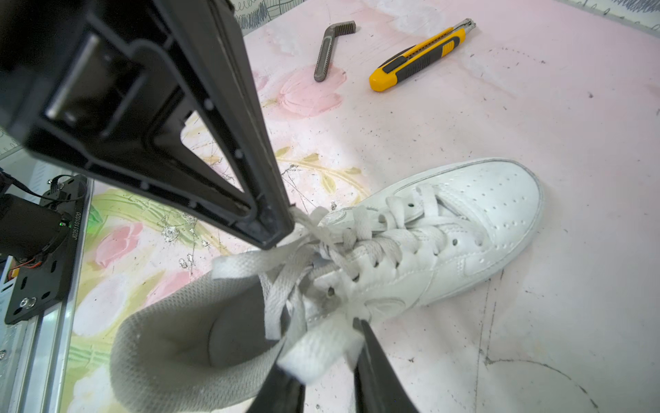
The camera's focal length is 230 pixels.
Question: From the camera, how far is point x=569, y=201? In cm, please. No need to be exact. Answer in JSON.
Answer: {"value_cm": 20}

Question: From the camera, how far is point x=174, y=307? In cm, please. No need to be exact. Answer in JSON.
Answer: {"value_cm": 13}

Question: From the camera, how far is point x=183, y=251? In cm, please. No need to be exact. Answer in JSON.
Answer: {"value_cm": 27}

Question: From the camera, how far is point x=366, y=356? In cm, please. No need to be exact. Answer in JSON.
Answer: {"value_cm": 7}

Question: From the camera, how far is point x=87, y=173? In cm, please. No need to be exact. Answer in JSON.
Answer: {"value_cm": 7}

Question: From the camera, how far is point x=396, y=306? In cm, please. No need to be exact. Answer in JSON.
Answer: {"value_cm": 13}

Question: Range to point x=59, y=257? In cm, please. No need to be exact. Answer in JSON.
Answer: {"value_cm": 30}

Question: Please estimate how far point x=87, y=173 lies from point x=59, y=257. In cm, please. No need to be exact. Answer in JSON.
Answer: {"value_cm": 36}

